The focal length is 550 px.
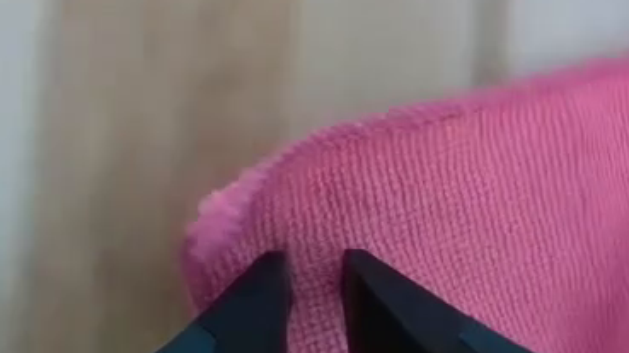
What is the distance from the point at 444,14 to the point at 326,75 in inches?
1.11

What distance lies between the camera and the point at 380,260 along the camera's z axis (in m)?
0.107

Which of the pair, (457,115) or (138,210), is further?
(457,115)

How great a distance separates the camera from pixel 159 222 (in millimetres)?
90

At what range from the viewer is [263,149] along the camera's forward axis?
0.319ft

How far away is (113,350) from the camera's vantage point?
8.8cm

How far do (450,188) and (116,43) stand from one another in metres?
0.068

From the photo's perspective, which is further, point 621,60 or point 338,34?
point 621,60

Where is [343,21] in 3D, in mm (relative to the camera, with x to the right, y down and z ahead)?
(5, -29, 103)

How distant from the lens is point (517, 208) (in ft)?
0.387

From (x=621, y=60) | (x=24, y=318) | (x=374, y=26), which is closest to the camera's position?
(x=24, y=318)

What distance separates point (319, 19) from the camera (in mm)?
102

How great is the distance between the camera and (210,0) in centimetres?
9.4

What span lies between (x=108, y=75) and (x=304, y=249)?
4.5 cm

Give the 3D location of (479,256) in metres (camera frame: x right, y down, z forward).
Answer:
(0.033, 0.016, 0.115)

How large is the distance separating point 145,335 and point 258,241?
0.025m

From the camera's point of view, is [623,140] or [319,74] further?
[623,140]

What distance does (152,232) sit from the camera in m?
0.090

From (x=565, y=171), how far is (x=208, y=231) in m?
0.077

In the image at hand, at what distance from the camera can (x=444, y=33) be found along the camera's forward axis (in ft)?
0.364

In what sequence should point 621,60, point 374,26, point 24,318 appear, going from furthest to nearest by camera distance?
point 621,60
point 374,26
point 24,318

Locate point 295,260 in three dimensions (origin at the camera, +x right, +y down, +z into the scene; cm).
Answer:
(-0.4, 1.5, 10.0)
